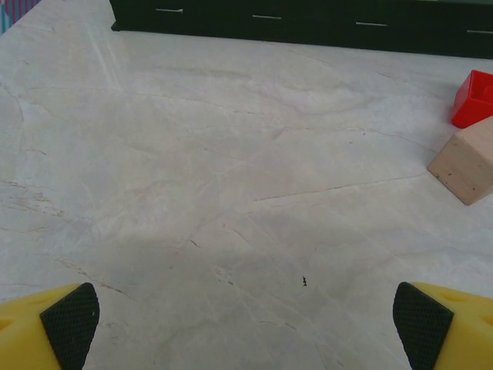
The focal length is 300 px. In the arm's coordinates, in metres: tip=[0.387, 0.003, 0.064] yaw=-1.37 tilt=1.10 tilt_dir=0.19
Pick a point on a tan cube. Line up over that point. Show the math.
Tan cube: pixel (469, 158)
Going straight down, the gripper lands at: (243, 331)
Gap right in the image ≈ 0.114 m
Gap up in the image ≈ 0.075 m
Image right, in the arm's axes = (cos(yaw), sin(yaw)) = (cos(-1.37), sin(-1.37)) = (0.199, -0.980)
Image up, in the arm's axes = (-sin(yaw), cos(yaw)) = (0.980, 0.199)
Move = gap right × image right + gap up × image up = 0.114 × (0.199, -0.980) + 0.075 × (0.980, 0.199) = (0.096, -0.097) m
New position = tip + move = (0.387, 0.003) + (0.096, -0.097) = (0.483, -0.094) m
Distance to move = √(0.096² + (-0.097)²) = 0.136 m
Lined up already (within 0.02 m)? 0.136 ≥ 0.02, so no
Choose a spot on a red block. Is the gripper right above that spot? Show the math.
Red block: pixel (473, 98)
Going straight down, the gripper lands at: (243, 331)
Gap right in the image ≈ 0.137 m
Gap up in the image ≈ 0.120 m
Image right, in the arm's axes = (cos(yaw), sin(yaw)) = (cos(-1.37), sin(-1.37)) = (0.199, -0.980)
Image up, in the arm's axes = (-sin(yaw), cos(yaw)) = (0.980, 0.199)
Move = gap right × image right + gap up × image up = 0.137 × (0.199, -0.980) + 0.120 × (0.980, 0.199) = (0.145, -0.110) m
New position = tip + move = (0.387, 0.003) + (0.145, -0.110) = (0.532, -0.107) m
Distance to move = √(0.145² + (-0.110)²) = 0.182 m
Lined up (within 0.02 m)? 0.182 ≥ 0.02, so no
